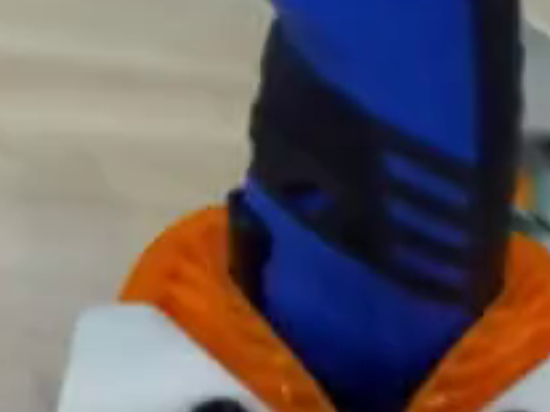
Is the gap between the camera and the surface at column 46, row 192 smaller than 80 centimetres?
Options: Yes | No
Yes
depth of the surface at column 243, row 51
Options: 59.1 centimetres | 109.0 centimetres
59.1 centimetres
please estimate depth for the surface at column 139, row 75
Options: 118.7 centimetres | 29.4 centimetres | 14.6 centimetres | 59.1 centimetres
59.1 centimetres
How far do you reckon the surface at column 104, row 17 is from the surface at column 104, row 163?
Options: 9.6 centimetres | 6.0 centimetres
9.6 centimetres
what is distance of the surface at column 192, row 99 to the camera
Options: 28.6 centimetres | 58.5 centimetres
58.5 centimetres
